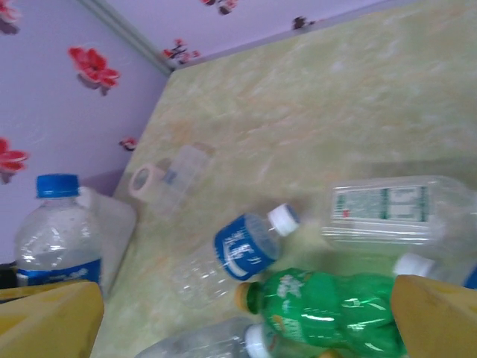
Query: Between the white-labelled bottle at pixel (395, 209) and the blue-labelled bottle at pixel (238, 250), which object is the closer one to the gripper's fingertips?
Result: The white-labelled bottle.
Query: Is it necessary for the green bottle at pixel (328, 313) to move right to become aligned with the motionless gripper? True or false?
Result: False.
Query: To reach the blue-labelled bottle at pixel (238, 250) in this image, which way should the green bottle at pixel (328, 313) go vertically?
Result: Up.
